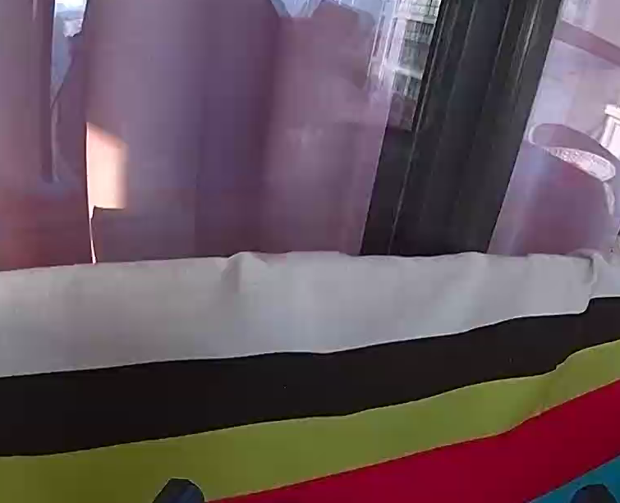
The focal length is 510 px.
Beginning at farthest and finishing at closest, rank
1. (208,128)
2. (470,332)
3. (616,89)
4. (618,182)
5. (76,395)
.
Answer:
(618,182)
(616,89)
(208,128)
(470,332)
(76,395)

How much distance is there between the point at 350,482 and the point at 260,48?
30.1cm

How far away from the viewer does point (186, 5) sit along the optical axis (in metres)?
0.322

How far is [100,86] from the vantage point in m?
0.341

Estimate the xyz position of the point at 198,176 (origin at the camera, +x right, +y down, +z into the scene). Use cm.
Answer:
(-8.5, -5.9, 37.7)

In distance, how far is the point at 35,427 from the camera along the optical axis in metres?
0.233

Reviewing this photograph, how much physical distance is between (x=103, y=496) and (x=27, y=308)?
111mm

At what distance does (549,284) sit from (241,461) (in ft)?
0.790

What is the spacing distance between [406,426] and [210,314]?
15.0cm

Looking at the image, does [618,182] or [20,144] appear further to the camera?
[618,182]

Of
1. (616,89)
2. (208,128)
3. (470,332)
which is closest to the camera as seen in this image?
(470,332)

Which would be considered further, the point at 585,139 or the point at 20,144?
the point at 585,139

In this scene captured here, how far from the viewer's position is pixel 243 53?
1.118ft

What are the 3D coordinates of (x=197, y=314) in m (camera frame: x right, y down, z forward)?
(-0.060, 0.032, 0.262)

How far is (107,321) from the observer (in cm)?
24.8

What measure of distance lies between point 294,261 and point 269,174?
0.119m

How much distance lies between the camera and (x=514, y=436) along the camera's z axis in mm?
342

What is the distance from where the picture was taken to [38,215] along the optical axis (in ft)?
1.211

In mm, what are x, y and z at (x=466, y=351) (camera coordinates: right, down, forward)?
(102, 65, 318)

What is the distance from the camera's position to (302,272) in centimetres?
27.5

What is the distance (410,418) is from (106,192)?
0.283 metres

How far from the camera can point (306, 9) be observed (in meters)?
0.324

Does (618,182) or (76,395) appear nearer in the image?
(76,395)
